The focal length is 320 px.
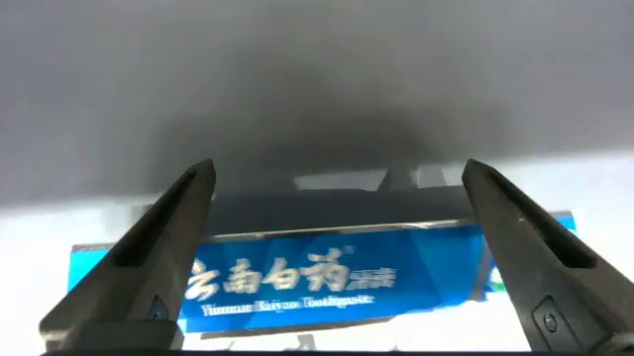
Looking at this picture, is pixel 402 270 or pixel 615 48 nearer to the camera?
pixel 402 270

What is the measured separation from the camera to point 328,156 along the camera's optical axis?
0.170 m

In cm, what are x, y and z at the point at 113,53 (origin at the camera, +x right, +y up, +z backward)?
(-11.0, 7.2, -17.6)

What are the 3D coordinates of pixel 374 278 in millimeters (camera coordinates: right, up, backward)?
(23, -37, -129)

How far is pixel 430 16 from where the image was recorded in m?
0.183

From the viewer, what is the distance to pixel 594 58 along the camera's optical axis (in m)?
0.179

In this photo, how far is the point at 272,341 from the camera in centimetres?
15.0

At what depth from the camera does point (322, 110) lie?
173 millimetres

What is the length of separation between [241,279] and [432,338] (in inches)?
3.69

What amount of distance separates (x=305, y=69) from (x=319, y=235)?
0.313ft

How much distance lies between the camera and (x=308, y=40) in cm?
18.0

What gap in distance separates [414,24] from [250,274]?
0.522 ft

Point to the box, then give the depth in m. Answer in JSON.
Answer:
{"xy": [297, 279], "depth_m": 0.129}

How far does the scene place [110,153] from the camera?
0.165 metres

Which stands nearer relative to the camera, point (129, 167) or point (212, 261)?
point (212, 261)

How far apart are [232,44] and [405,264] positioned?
145 mm

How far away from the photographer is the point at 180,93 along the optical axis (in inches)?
6.79
